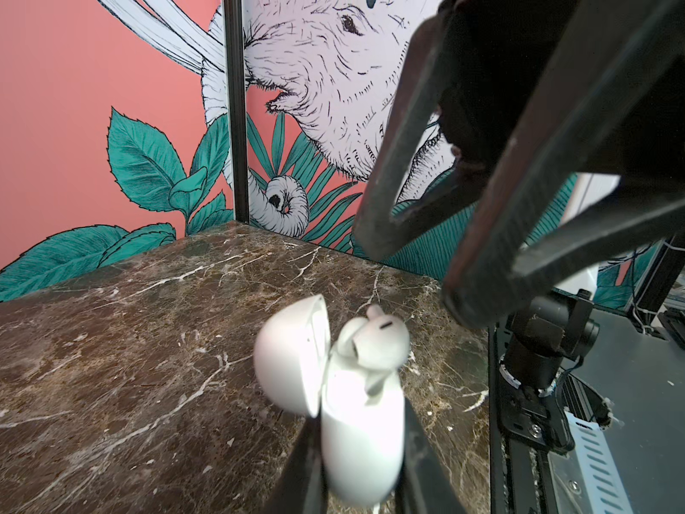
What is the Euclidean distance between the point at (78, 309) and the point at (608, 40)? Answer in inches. about 24.9 in
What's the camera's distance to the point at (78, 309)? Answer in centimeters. about 47.6 cm
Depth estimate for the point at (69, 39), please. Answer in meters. about 0.513 m
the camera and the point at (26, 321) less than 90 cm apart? yes
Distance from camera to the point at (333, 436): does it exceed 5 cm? yes
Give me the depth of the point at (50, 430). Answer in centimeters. about 31.5 cm
